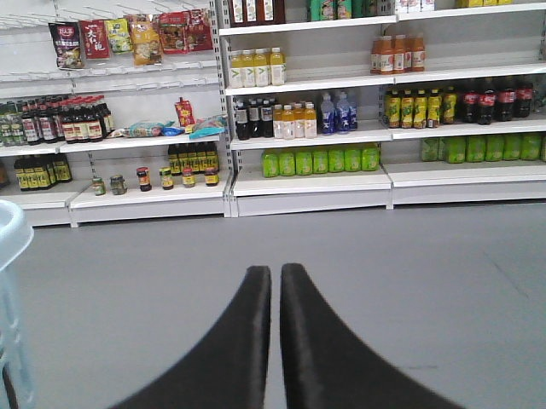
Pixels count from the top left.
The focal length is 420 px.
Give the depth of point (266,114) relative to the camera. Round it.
The distance from the camera to point (266,114) is 235 cm.
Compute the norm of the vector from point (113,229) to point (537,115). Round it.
The vector from point (113,229) to point (537,115) has a length of 247 cm.
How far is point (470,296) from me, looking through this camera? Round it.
The z-distance from the camera to point (470,296) is 162 cm.
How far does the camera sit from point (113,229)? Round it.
The distance between the lens and point (113,229) is 240 cm.
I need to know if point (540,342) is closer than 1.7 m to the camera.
Yep.
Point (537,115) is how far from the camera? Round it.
In camera coordinates, point (537,115) has a depth of 239 cm.
